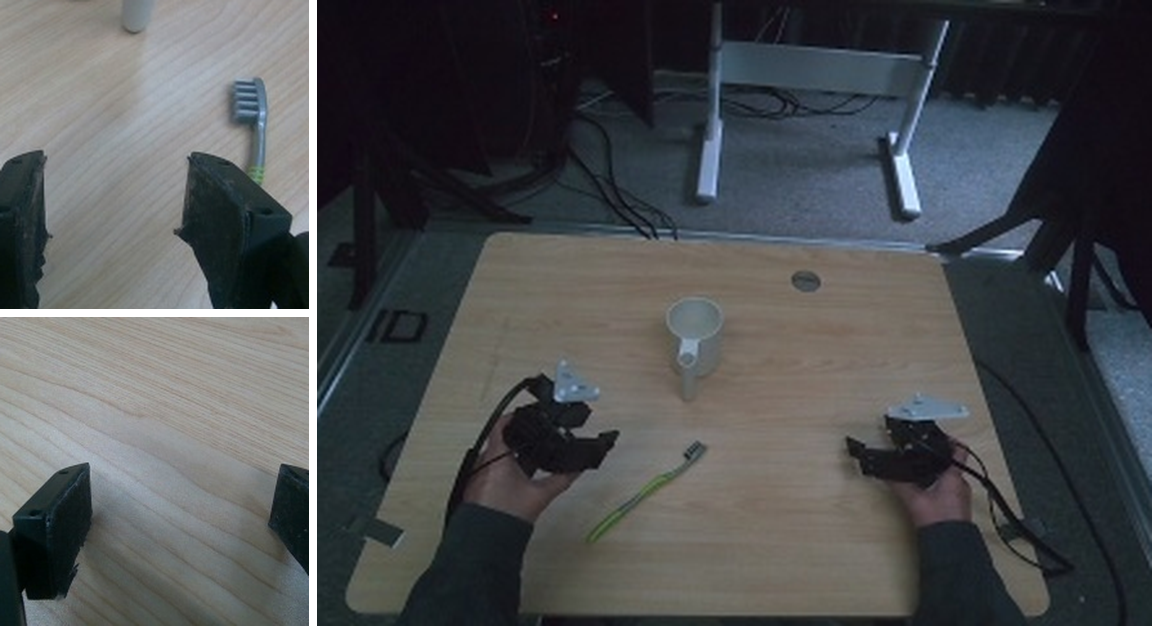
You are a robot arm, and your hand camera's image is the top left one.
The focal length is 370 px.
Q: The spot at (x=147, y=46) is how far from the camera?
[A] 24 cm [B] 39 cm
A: A
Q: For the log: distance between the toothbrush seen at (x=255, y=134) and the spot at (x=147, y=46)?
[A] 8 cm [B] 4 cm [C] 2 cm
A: A
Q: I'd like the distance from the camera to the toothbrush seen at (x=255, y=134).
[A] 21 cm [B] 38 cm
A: A
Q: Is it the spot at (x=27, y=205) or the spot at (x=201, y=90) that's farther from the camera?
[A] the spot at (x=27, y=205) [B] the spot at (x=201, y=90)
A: B
